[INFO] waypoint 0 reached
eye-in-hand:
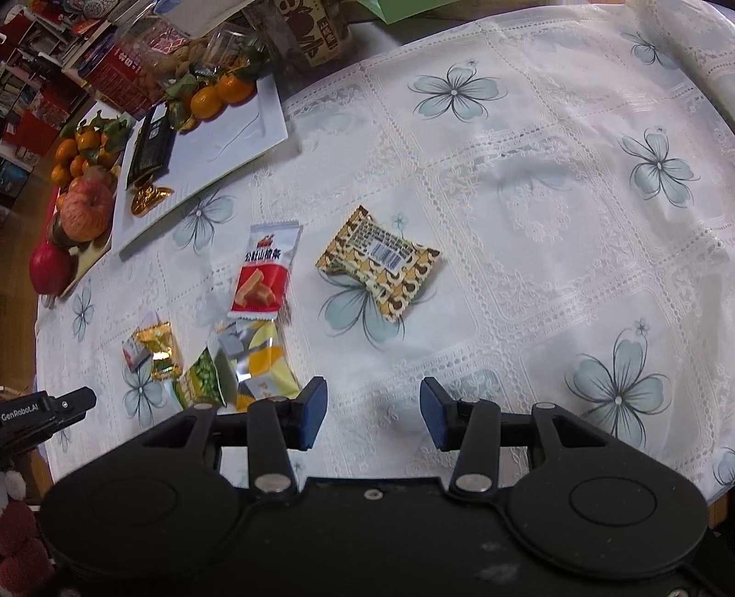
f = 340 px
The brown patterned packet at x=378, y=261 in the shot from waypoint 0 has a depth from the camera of 210 mm.
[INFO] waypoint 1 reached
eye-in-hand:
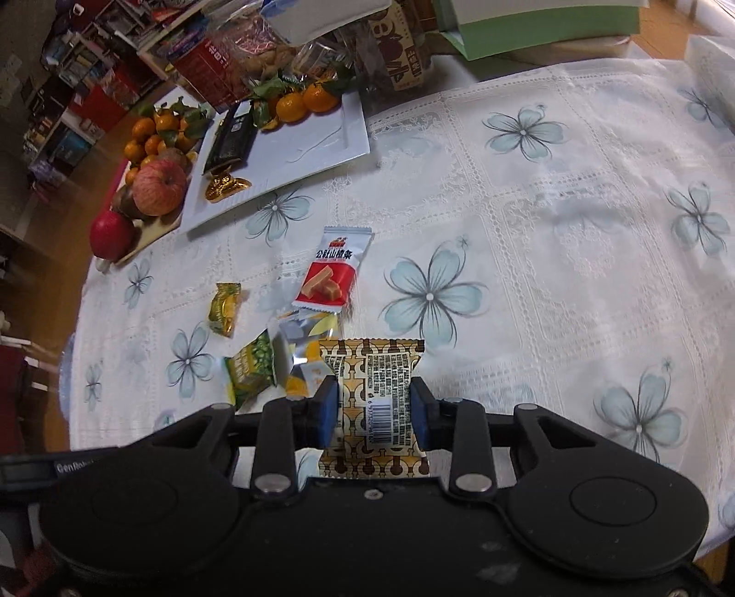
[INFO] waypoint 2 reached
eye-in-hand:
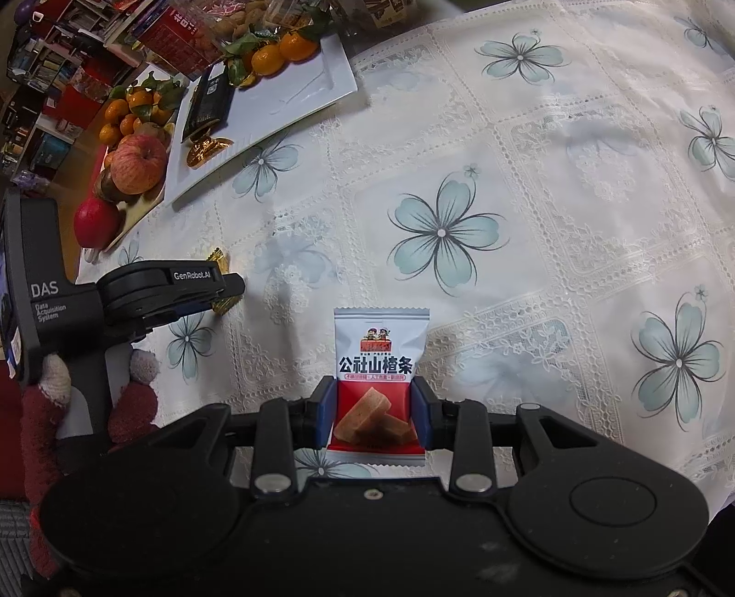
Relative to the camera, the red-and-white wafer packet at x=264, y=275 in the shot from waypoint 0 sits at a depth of 239 mm.
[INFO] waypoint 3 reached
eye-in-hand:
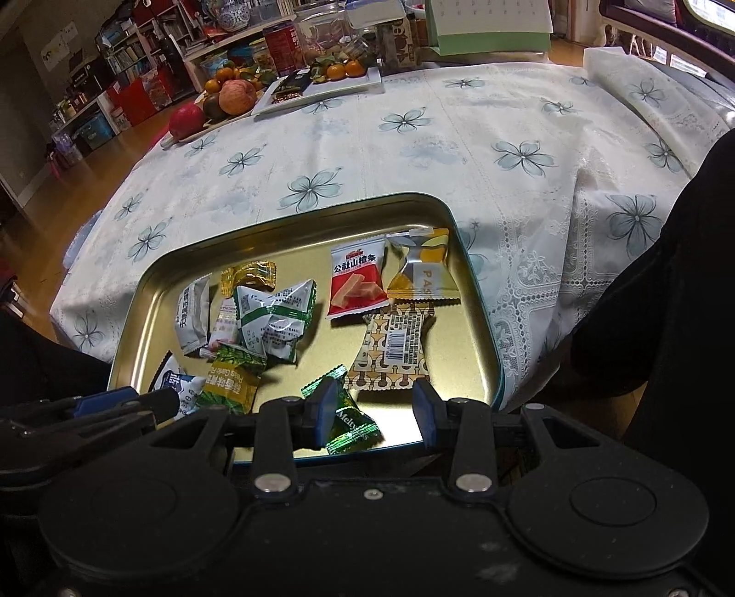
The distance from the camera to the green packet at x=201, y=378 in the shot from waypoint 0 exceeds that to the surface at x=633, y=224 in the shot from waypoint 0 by 39 mm.
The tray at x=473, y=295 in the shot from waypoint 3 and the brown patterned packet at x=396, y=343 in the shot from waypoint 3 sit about 66 mm from each other.
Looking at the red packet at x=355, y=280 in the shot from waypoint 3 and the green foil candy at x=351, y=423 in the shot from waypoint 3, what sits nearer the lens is the green foil candy.
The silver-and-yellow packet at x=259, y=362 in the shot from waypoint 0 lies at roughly 219 mm from the camera.
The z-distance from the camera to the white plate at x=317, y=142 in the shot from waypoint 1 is 345 mm.
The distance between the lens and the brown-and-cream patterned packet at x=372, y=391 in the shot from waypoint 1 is 142 mm.
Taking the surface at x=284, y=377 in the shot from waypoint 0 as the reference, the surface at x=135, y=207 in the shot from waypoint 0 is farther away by 96 mm.
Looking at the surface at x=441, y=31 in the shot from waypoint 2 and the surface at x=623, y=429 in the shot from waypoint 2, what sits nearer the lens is the surface at x=623, y=429 in the shot from waypoint 2.
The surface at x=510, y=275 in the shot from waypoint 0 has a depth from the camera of 204 mm.
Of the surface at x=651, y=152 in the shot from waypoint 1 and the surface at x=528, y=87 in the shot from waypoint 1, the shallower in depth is the surface at x=651, y=152 in the shot from waypoint 1.
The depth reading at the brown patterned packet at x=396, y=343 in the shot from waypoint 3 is 211 mm.
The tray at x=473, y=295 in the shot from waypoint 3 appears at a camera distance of 231 mm.
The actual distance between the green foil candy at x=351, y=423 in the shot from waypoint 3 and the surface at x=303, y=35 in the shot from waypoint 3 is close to 837 mm.
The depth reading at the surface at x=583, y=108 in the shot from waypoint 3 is 407 mm.
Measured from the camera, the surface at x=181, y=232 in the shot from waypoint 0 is 289 mm away.
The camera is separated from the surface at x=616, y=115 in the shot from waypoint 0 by 201 mm.
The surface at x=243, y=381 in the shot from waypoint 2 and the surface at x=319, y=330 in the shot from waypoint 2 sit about 83 mm from each other.
